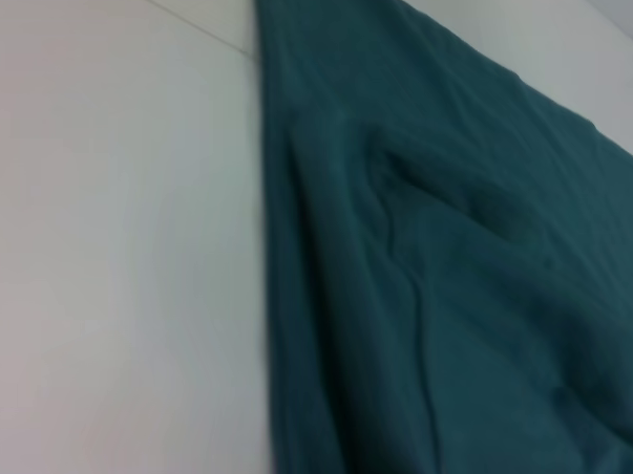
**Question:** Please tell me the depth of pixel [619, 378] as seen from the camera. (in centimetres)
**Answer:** Depth: 34.2 cm.

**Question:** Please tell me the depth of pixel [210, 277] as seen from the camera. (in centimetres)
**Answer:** Depth: 22.3 cm.

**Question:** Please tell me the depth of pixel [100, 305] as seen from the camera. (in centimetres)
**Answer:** Depth: 19.0 cm.

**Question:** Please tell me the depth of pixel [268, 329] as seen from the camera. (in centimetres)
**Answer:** Depth: 22.5 cm.

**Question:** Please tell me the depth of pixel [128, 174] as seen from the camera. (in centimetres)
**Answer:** Depth: 22.5 cm.

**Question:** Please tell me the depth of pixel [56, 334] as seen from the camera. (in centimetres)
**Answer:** Depth: 17.7 cm.

